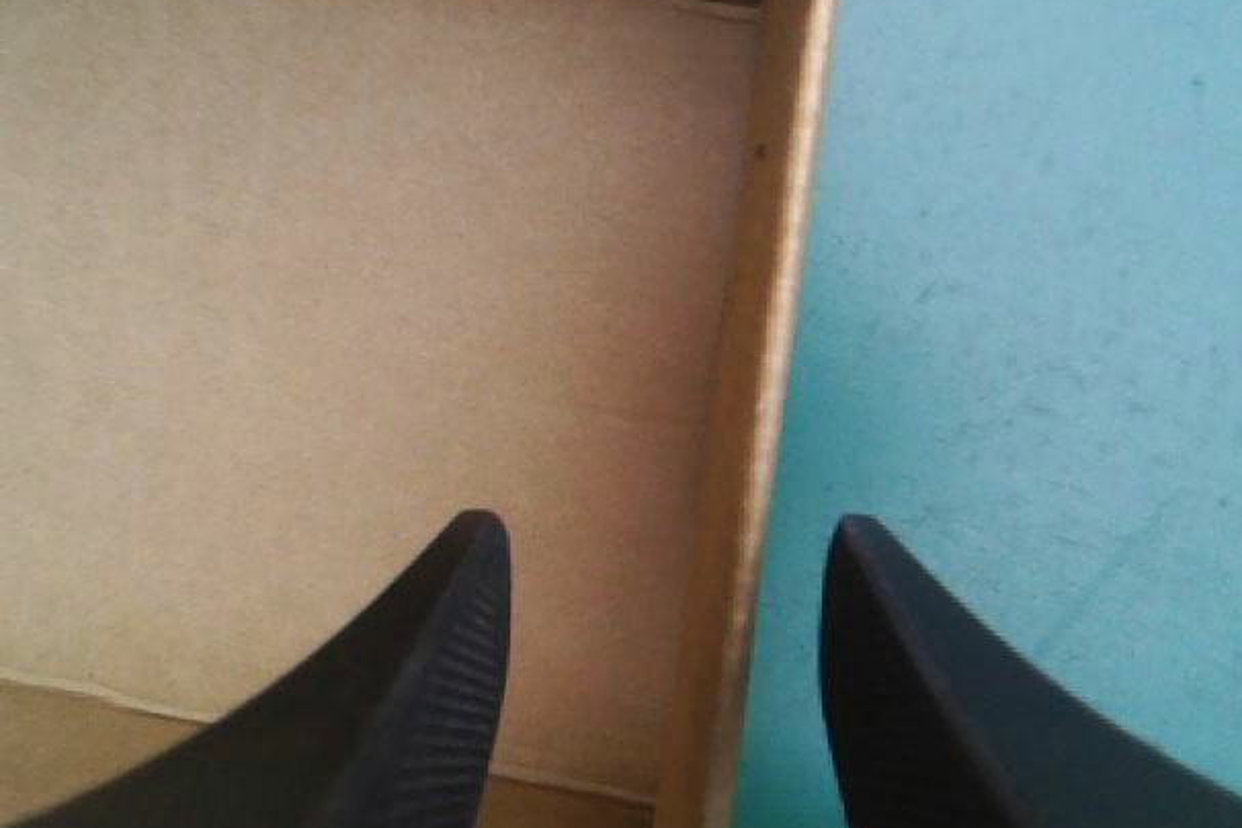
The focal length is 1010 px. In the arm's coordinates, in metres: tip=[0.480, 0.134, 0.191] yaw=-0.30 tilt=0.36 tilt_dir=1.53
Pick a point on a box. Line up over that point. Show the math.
Box: pixel (406, 181)
Going straight down, the gripper lands at: (700, 462)
Gap right in the picture ≈ -0.066 m
Gap up in the picture ≈ 0.059 m
Picture right, in the arm's axes = (cos(yaw), sin(yaw)) = (cos(-0.30), sin(-0.30)) = (0.955, -0.296)
Picture up, in the arm's axes = (-sin(yaw), cos(yaw)) = (0.296, 0.955)
Move = gap right × picture right + gap up × picture up = -0.066 × (0.955, -0.296) + 0.059 × (0.296, 0.955) = (-0.046, 0.076) m
Target = tip + move = (0.480, 0.134) + (-0.046, 0.076) = (0.434, 0.210) m
Distance to move = √((-0.046)² + 0.076²) = 0.089 m
Lined up to begin with (within 0.02 m)? 0.089 ≥ 0.02, so no
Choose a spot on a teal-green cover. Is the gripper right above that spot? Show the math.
Teal-green cover: pixel (1054, 361)
Going straight down, the gripper lands at: (700, 462)
Gap right in the picture ≈ 0.073 m
Gap up in the picture ≈ 0.024 m
Picture right, in the arm's axes = (cos(yaw), sin(yaw)) = (cos(-0.30), sin(-0.30)) = (0.955, -0.296)
Picture up, in the arm's axes = (-sin(yaw), cos(yaw)) = (0.296, 0.955)
Move = gap right × picture right + gap up × picture up = 0.073 × (0.955, -0.296) + 0.024 × (0.296, 0.955) = (0.077, 0.001) m
Target = tip + move = (0.480, 0.134) + (0.077, 0.001) = (0.557, 0.135) m
Distance to move = √(0.077² + 0.001²) = 0.077 m
Lined up (within 0.02 m)? 0.077 ≥ 0.02, so no
